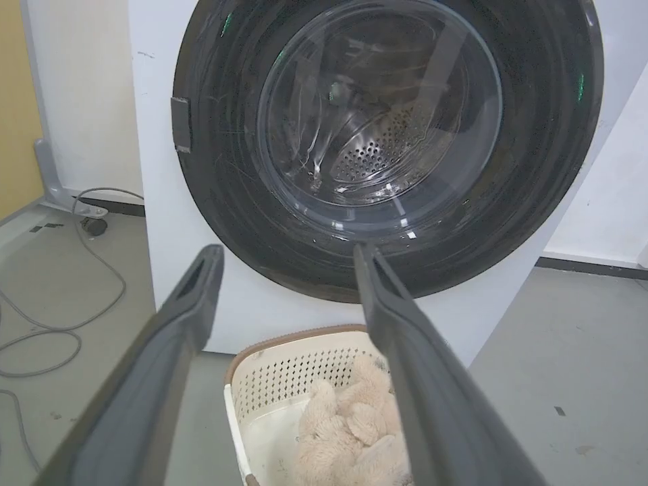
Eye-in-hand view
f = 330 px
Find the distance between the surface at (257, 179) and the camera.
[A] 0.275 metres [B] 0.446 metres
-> [B] 0.446 metres
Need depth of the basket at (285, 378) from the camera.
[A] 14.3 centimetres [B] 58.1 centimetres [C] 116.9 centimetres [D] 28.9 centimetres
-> [B] 58.1 centimetres
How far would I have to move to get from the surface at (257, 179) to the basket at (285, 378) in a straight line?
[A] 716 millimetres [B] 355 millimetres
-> [B] 355 millimetres
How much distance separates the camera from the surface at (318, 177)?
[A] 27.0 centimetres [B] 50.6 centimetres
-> [B] 50.6 centimetres
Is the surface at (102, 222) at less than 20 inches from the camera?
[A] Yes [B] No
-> [B] No
